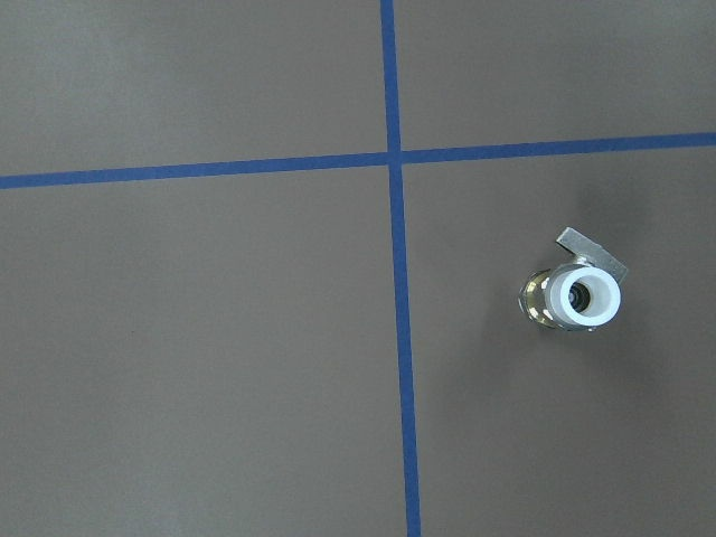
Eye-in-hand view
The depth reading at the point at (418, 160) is 39.7 centimetres.
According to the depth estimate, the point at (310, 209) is 39.9 centimetres from the camera.
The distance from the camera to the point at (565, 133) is 39.2 centimetres.
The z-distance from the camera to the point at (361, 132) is 40.0 centimetres.
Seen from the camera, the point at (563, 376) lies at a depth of 38.2 centimetres.
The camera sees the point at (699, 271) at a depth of 38.1 centimetres.
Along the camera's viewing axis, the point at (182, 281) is 40.2 centimetres out.
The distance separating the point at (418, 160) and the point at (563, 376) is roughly 19.3 centimetres.
